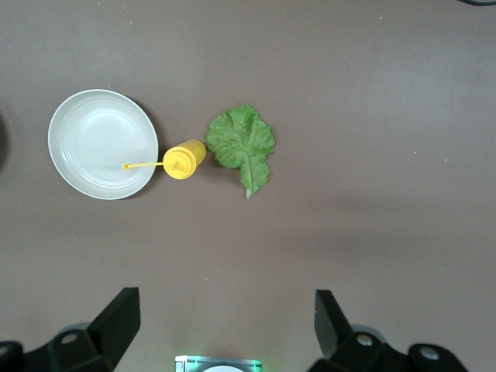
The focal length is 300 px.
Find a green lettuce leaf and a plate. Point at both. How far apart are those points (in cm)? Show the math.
Green lettuce leaf: pixel (240, 139), depth ≈ 55.1 cm
Plate: pixel (101, 131), depth ≈ 55.0 cm
Offset across the image ≈ 25.8 cm
Depth offset = 55.1 - 55.0 = 0.1 cm
Distance = √(offset across the image² + depth offset²) = √(25.8² + 0.1²) = 25.8 cm
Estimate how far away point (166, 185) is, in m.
0.583
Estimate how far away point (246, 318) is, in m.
0.656
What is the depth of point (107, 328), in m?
0.116
